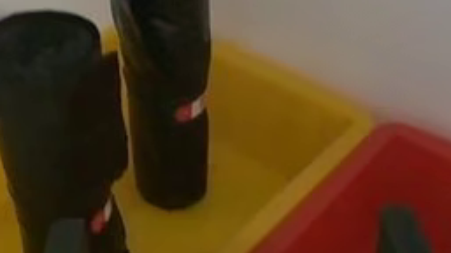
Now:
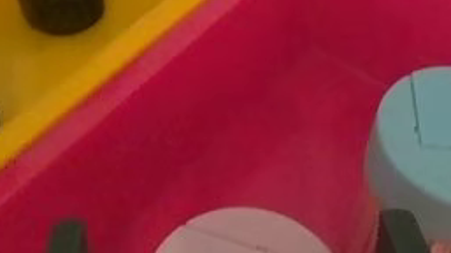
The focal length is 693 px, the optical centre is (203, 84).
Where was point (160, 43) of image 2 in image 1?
[279, 225]
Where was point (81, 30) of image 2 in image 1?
[188, 206]
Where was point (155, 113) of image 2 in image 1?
out of view
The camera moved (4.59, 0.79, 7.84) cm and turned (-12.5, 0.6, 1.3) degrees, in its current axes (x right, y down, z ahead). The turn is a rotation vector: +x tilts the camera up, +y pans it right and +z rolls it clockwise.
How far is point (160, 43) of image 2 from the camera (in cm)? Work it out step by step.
In image 1: (279, 225)
Lens distortion: small
Without the rotation = (279, 225) rotated by (12.5, -0.6, -1.3) degrees = (272, 70)
Disparity in x = 272 - 160 = 112 px
Pixels from centre = 272 - 203 = 69 px
Depth = (focal length · move right - pixels from centre · move ahead) / disparity = (693 · 4.59 - 69 · 7.84) / 112 = (3180.87 - 540.96) / 112 = 2639.91 / 112 = 23.6 cm
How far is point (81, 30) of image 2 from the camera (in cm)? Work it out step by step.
In image 1: (188, 206)
Lens distortion: small
Without the rotation = (188, 206) rotated by (12.5, -0.6, -1.3) degrees = (182, 54)
Disparity in x = 182 - 81 = 101 px
Pixels from centre = 182 - 203 = -21 px
Depth = (focal length · move right - pixels from centre · move ahead) / disparity = (693 · 4.59 - (-21) · 7.84) / 101 = (3180.87 - (-164.64)) / 101 = 3345.51 / 101 = 33.1 cm
